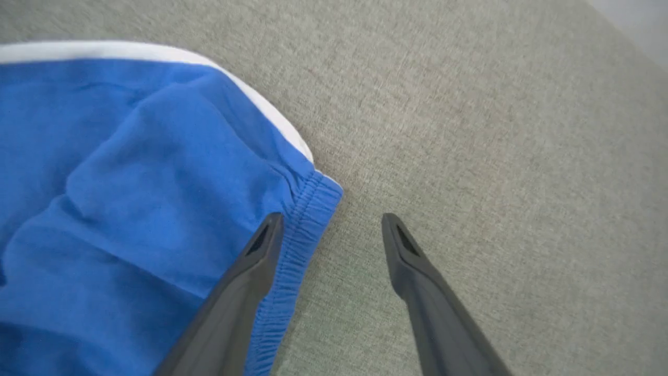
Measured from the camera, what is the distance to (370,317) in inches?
5.29

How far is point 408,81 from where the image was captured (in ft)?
0.482

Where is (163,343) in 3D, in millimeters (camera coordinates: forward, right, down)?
(98, -66, 61)

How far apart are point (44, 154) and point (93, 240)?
4.3 centimetres

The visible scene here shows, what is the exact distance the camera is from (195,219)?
102 mm

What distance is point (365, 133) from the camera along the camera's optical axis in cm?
13.9

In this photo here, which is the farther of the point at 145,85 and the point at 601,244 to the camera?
the point at 601,244

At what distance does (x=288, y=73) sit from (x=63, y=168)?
10.6 centimetres

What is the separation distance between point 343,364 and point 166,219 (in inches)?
4.38

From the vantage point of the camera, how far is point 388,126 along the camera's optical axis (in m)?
0.142

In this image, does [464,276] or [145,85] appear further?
[464,276]

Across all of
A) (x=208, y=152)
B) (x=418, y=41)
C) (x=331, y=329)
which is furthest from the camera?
(x=418, y=41)

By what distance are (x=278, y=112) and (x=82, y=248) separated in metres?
0.096

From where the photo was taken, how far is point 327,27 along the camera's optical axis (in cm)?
14.1

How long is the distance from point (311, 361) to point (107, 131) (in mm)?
142

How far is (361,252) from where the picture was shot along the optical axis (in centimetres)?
13.4

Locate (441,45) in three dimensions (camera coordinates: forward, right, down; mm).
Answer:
(154, 66, -86)

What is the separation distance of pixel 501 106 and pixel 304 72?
123 millimetres

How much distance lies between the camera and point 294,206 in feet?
0.369

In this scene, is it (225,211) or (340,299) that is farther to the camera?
(340,299)

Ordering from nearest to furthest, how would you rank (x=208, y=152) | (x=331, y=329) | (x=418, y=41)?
(x=208, y=152)
(x=331, y=329)
(x=418, y=41)

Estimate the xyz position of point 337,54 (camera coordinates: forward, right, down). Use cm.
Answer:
(14.0, 0.3, -7.3)

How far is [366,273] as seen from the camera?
0.134 meters
